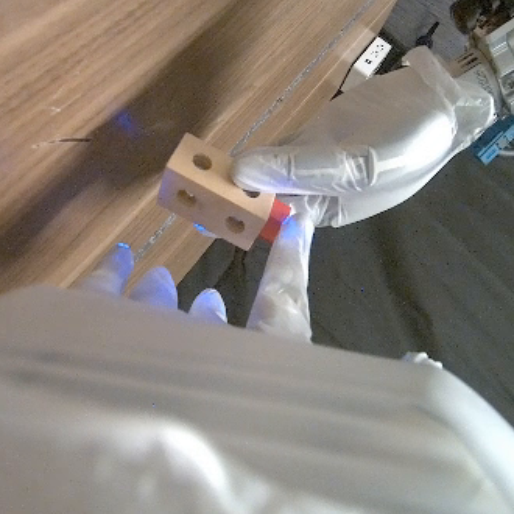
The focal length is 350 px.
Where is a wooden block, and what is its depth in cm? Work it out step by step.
Pixel: (201, 195)
Edge pixels: (166, 164), (265, 220)
Span in pixels = √((265 - 166)² + (220 - 164)²) = 114 px
True span ≈ 6.1 cm
Distance from the camera = focal length × true span / span in pixels = 350 × 6.1 / 114 = 18.7 cm
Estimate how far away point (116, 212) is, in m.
0.280
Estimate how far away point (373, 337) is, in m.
0.674
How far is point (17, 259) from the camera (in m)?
0.210
